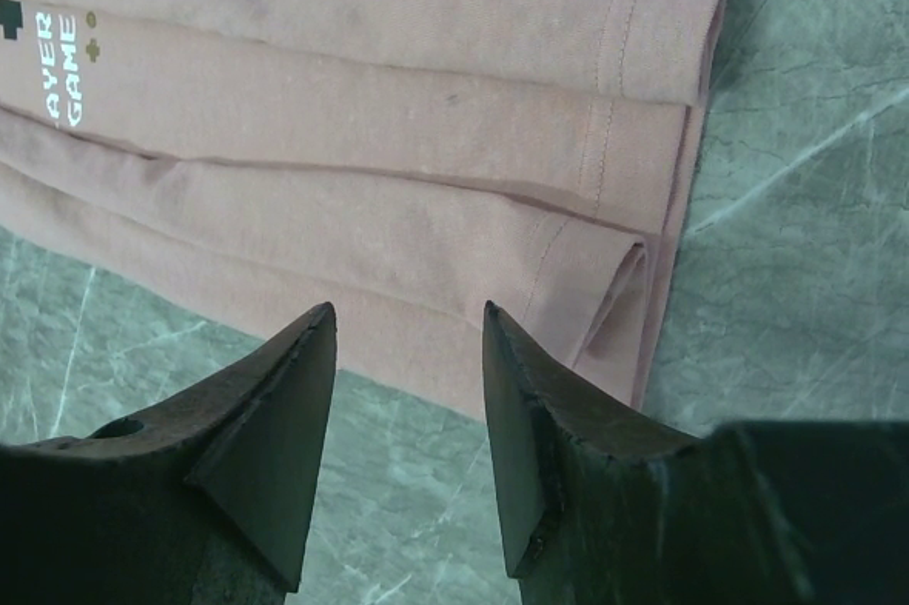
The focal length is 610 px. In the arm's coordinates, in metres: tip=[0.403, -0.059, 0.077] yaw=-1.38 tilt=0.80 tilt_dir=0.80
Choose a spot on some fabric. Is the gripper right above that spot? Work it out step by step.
Fabric: pixel (407, 102)
Going straight down, the gripper lands at: (498, 268)
Error right in the image ~ -0.038 m
Error up in the image ~ 0.052 m
Image right, in the arm's axes = (cos(yaw), sin(yaw)) = (cos(-1.38), sin(-1.38)) = (0.190, -0.982)
Image up, in the arm's axes = (-sin(yaw), cos(yaw)) = (0.982, 0.190)
Move = error right * image right + error up * image up = -0.038 * (0.190, -0.982) + 0.052 * (0.982, 0.190) = (0.044, 0.047) m
New position = tip + move = (0.403, -0.059) + (0.044, 0.047) = (0.447, -0.012) m
Length of the move = sqrt(0.044**2 + 0.047**2) = 0.064 m
Lined up (within 0.02 m)? 0.064 >= 0.02, so no
